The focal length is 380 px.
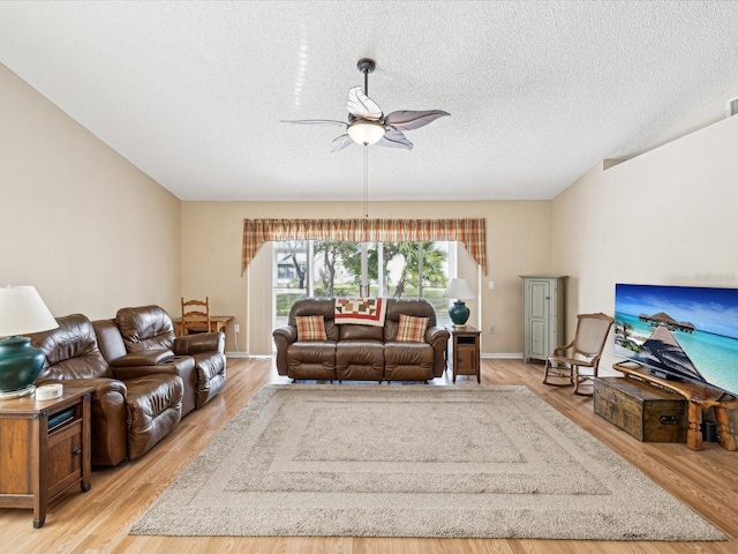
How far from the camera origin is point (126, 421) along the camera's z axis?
258cm

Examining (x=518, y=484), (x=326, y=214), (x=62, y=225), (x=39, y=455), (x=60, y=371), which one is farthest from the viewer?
(x=326, y=214)

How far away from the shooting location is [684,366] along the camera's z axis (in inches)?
120

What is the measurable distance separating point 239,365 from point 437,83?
442 cm

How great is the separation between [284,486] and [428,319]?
10.0 ft

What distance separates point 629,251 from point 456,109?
2.42 m

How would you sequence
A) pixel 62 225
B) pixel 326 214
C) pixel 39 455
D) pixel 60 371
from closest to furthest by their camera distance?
1. pixel 39 455
2. pixel 60 371
3. pixel 62 225
4. pixel 326 214

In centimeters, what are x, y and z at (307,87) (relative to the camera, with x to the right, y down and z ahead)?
(-52, -159, 321)

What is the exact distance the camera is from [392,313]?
16.7 ft

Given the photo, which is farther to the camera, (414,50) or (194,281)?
(194,281)

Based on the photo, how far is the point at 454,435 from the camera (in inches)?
119

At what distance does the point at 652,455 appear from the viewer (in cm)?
274

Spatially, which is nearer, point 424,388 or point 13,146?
point 13,146

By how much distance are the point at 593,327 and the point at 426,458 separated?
9.51 feet

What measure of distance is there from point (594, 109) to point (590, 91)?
1.02 ft

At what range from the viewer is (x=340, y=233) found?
19.3 ft

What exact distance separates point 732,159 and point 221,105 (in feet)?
13.8

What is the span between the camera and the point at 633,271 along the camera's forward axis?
4.02 m

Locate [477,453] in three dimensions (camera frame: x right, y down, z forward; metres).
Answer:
(0.78, 1.26, 2.72)

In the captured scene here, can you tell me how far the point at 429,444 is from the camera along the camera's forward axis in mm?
2863

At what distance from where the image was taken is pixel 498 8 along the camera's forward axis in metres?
2.42

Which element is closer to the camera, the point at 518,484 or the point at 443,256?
the point at 518,484

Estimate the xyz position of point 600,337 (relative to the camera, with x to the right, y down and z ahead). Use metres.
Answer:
(2.59, 0.68, 4.27)
